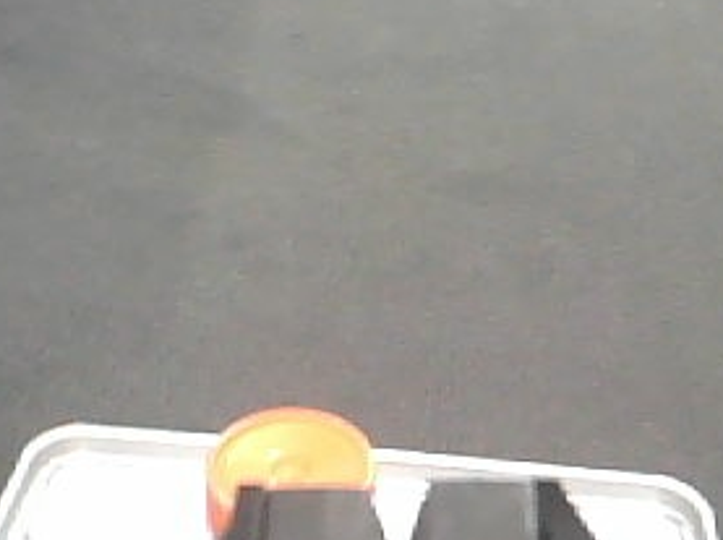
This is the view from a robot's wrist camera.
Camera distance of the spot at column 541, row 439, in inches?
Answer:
18.4 in
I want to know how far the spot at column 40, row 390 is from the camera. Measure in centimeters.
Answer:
47.7 cm
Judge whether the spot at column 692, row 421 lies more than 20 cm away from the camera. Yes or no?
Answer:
yes
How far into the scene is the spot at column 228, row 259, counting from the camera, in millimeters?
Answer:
551 mm
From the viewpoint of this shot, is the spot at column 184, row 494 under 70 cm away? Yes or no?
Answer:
yes
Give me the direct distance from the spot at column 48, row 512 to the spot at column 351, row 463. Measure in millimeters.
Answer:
130 mm
